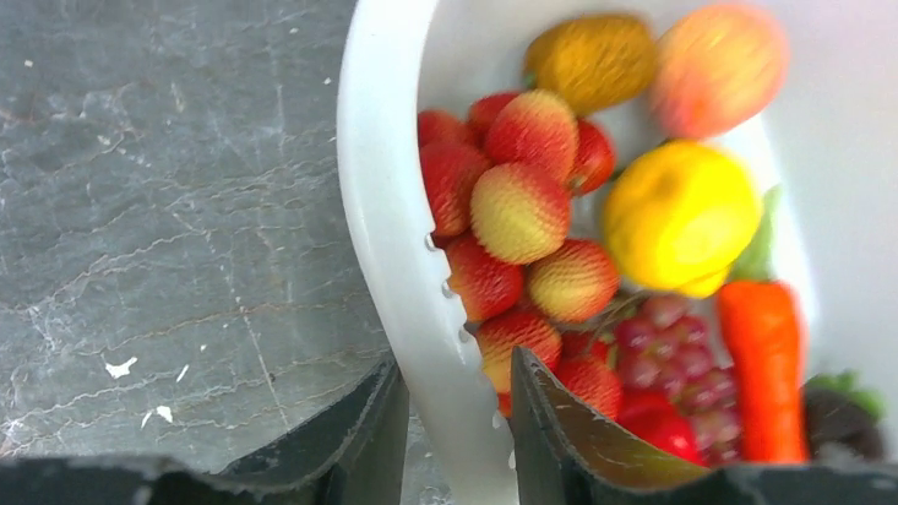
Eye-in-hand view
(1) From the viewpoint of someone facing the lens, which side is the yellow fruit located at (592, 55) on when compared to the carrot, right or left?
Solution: Right.
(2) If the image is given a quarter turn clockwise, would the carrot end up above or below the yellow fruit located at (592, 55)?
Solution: Below.
